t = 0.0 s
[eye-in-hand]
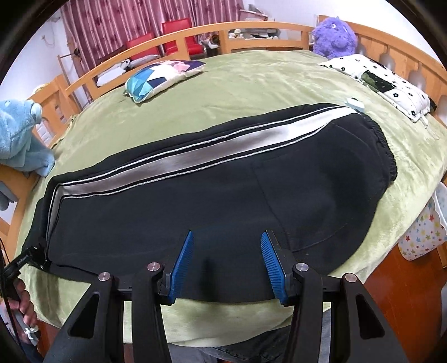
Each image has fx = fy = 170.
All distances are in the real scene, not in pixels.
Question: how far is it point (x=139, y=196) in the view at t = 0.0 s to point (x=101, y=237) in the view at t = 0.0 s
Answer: 3.9 inches

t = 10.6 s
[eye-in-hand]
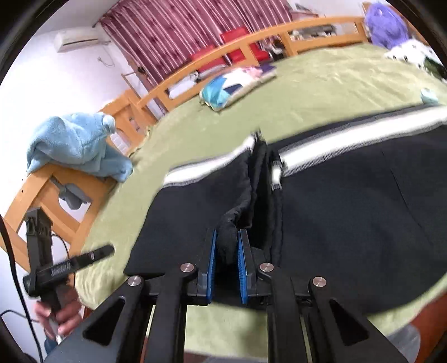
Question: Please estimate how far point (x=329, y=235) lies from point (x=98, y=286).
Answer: 19.8 inches

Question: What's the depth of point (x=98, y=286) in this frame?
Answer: 11.8 inches

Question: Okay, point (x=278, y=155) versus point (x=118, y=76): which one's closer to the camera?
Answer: point (x=278, y=155)

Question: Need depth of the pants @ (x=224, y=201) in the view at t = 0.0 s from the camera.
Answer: 8.9 inches

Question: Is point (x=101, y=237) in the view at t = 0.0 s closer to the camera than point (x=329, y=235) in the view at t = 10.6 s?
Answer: no

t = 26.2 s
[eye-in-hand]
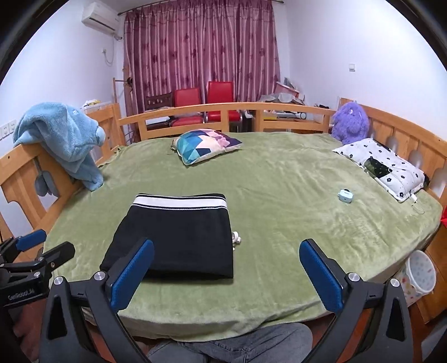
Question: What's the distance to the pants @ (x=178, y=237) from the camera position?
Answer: 15.9 inches

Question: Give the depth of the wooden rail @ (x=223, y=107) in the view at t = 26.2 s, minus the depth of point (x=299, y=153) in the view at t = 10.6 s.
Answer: 37.6 inches

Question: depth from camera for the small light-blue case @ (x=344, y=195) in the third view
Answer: 22.4 inches

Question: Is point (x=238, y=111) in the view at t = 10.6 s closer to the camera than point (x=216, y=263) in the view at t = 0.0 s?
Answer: no

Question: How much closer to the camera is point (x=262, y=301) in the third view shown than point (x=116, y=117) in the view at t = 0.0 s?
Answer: 9.0 inches

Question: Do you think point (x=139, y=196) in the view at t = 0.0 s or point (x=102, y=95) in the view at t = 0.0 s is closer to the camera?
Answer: point (x=139, y=196) in the view at t = 0.0 s

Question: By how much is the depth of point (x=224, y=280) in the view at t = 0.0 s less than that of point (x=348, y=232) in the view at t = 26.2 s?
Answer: 10.6 inches

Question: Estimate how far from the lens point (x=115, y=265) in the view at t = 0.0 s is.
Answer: 7.5 inches

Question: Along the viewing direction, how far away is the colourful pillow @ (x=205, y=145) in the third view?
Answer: 35.4 inches

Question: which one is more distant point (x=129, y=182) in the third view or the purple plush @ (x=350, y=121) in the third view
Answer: the purple plush @ (x=350, y=121) in the third view

